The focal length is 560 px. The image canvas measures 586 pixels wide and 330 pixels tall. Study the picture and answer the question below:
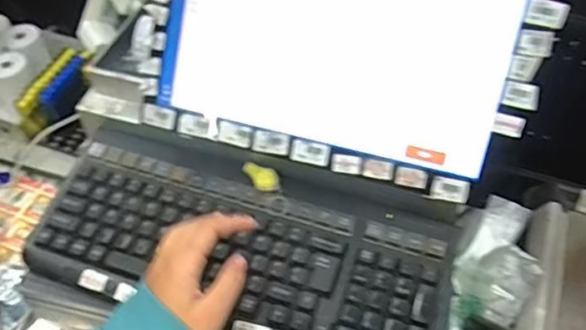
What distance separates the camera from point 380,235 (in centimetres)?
52.3

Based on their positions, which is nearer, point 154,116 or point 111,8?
point 154,116

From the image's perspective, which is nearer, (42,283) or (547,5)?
(547,5)

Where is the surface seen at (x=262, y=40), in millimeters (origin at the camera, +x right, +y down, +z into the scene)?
(-30, -123, 555)

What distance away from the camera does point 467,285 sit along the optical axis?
61.7 cm

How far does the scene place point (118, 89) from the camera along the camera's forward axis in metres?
0.627

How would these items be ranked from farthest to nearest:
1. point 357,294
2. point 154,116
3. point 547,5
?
point 154,116 → point 357,294 → point 547,5

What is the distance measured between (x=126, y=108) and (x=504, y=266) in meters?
0.456

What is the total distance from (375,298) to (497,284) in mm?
227

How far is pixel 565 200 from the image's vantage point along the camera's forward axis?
0.743 m

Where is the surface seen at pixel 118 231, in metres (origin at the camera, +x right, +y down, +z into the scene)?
(-0.165, 0.063, 0.529)

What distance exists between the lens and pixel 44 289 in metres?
0.543

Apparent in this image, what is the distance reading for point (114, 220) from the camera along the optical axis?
0.539 meters

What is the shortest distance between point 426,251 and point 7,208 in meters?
0.529

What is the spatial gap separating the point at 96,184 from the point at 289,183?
19.3cm

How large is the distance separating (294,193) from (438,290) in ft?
0.527

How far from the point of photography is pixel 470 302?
24.55 inches

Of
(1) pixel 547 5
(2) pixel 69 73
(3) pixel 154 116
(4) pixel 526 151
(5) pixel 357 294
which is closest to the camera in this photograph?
(1) pixel 547 5

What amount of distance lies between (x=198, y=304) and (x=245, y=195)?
170 millimetres

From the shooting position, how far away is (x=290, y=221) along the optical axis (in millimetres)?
533

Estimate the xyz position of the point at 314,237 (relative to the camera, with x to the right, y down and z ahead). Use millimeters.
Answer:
(20, 68, 525)

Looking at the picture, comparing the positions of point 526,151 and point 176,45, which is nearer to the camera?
point 176,45

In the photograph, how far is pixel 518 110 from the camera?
468mm
